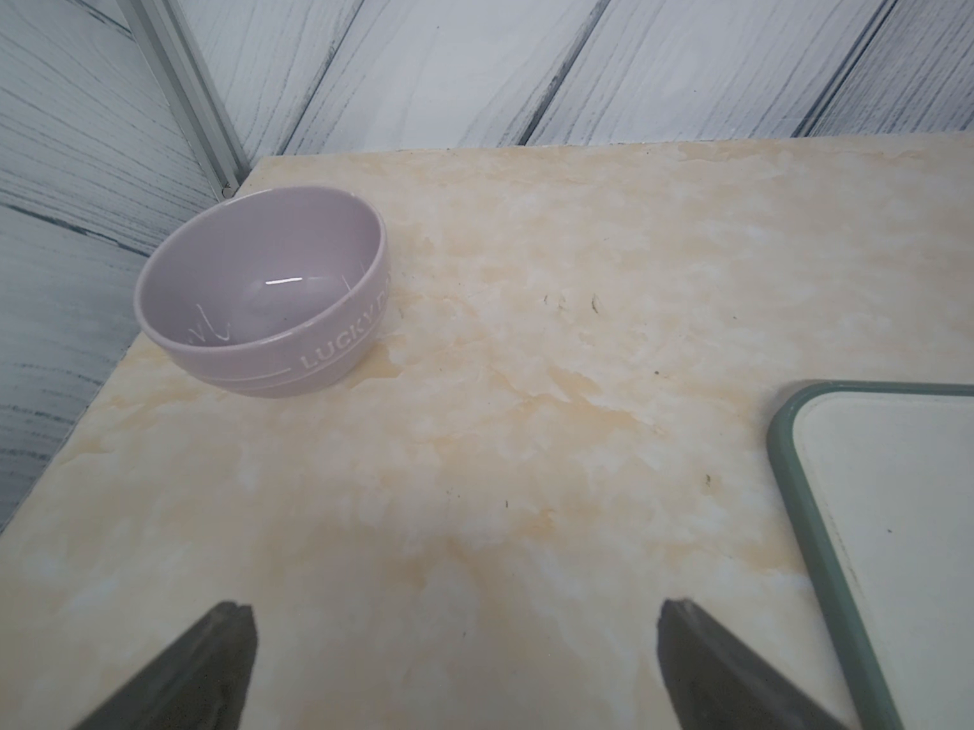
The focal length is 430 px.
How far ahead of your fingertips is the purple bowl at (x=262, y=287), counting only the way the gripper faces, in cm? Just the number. 17.3
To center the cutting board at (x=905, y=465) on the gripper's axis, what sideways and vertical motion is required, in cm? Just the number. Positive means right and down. (19.5, 2.9)
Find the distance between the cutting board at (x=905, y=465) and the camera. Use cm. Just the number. 17.5
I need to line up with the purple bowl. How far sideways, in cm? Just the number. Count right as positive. -9.6
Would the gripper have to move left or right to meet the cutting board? right
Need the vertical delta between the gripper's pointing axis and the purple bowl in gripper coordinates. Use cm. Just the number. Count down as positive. -0.9
